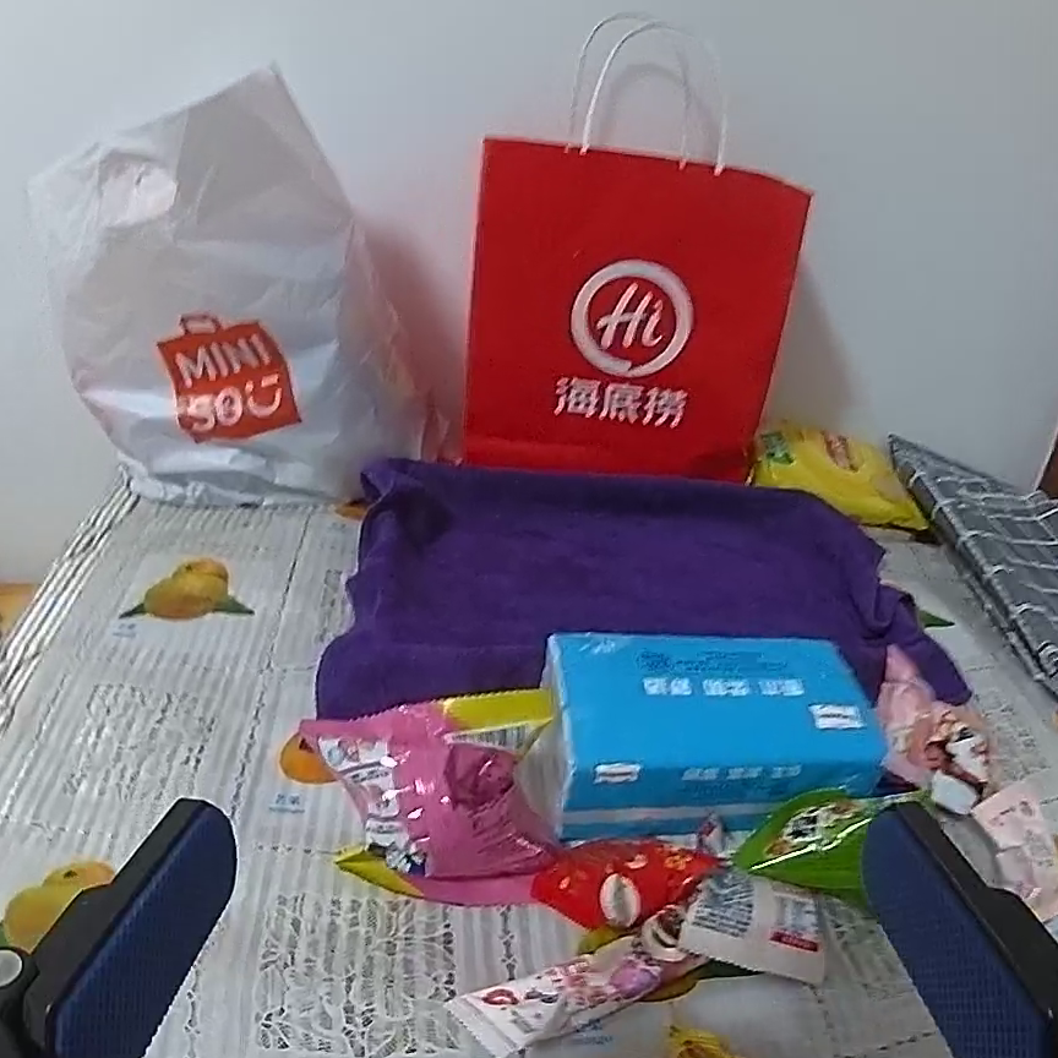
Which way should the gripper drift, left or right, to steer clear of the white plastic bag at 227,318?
right
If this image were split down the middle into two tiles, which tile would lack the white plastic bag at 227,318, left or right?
right
